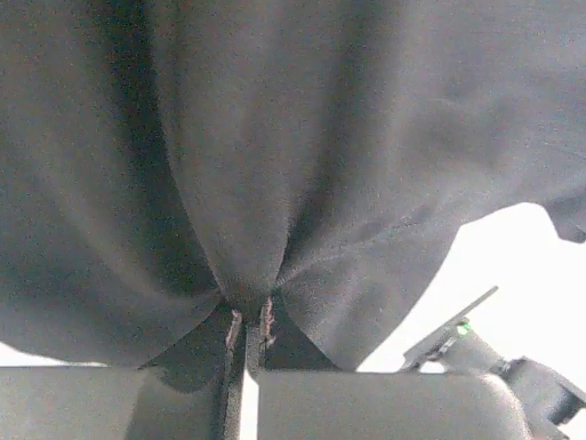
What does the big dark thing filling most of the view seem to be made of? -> It seems to be made of soft cloth.
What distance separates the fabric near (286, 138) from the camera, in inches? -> ~4.8 inches
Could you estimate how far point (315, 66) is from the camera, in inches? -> ~4.5 inches
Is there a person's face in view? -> No
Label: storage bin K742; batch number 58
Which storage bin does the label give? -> K742
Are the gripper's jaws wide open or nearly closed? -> Nearly closed
